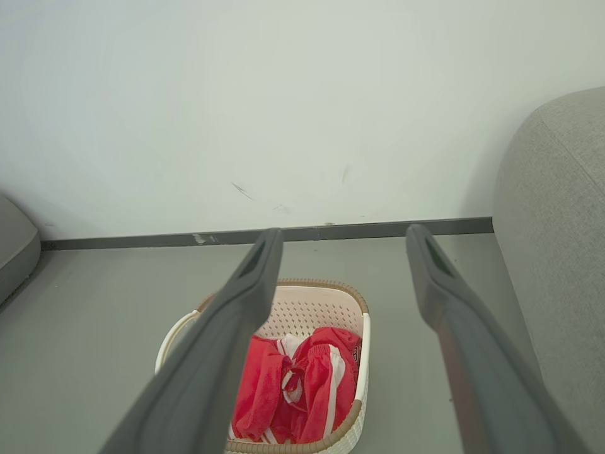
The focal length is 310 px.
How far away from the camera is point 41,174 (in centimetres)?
90.2

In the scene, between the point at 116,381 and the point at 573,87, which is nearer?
the point at 573,87

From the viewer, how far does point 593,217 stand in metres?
0.257

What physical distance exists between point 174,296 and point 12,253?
0.543 metres

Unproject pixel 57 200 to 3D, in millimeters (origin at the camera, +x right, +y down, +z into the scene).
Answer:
(-727, -78, 967)

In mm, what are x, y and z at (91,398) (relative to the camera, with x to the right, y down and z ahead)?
(-422, 344, 645)

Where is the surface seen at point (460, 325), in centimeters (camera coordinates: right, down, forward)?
(3.7, 2.3, 6.9)

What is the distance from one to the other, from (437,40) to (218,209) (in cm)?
60.5

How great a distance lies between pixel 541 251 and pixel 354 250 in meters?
0.438

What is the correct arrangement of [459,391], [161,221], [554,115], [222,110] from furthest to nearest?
[161,221], [222,110], [554,115], [459,391]

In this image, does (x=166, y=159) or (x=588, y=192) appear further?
(x=166, y=159)

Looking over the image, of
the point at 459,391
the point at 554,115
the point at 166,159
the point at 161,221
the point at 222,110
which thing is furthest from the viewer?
the point at 161,221

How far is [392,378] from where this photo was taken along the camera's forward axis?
508mm

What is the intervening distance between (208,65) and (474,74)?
0.453m

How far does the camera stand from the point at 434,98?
50.3cm

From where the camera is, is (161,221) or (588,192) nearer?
(588,192)

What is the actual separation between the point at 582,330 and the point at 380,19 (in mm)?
467

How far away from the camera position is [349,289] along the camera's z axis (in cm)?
47.5

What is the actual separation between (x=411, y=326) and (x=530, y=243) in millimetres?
272

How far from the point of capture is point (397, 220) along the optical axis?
2.319ft

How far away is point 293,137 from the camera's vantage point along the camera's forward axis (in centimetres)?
62.6

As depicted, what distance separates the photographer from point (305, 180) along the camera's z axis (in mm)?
692

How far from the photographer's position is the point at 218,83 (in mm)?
587
